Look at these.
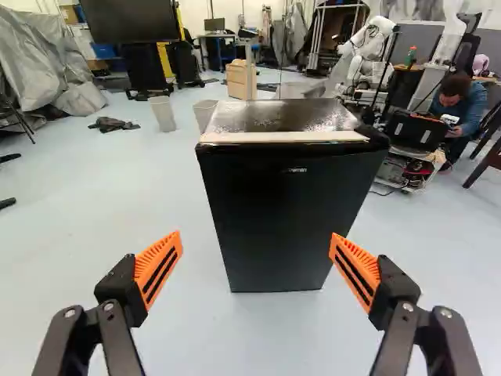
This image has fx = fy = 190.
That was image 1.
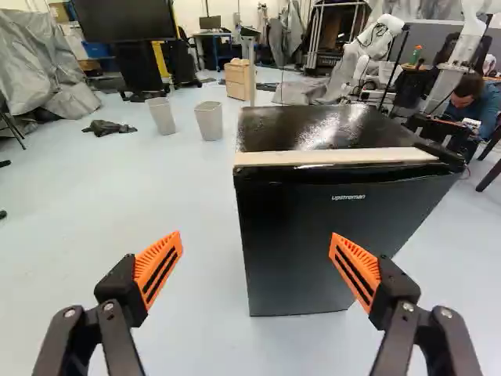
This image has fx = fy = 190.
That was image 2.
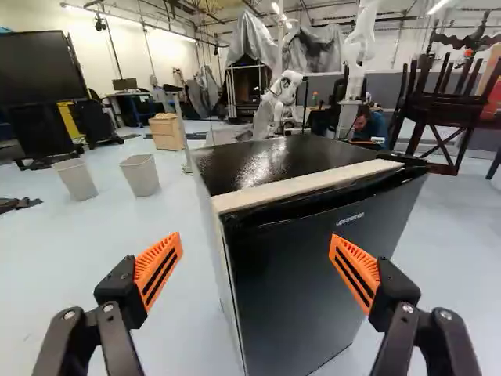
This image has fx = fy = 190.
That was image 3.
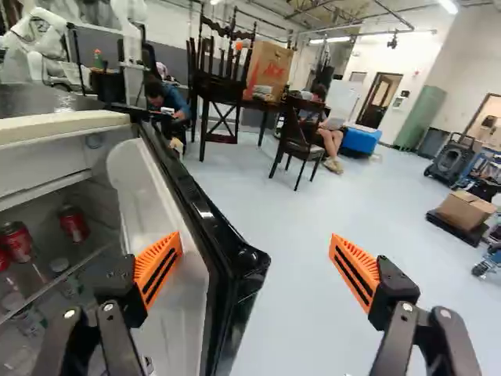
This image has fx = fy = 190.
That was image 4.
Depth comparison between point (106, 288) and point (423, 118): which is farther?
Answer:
For point (106, 288) versus point (423, 118), the deeper object is point (423, 118).
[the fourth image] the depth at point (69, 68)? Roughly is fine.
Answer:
From where the picture was taken, point (69, 68) is about 180cm away.
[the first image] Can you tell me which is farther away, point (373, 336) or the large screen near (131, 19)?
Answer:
Depth comparison of point (373, 336) and the large screen near (131, 19): the farther is the large screen near (131, 19).
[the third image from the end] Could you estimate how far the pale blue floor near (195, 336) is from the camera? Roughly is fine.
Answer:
The camera is separated from the pale blue floor near (195, 336) by 81cm.
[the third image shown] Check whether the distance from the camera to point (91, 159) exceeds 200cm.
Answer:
Yes
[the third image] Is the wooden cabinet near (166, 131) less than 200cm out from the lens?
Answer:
No
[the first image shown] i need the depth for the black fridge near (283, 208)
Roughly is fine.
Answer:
The black fridge near (283, 208) is at a depth of 56cm.
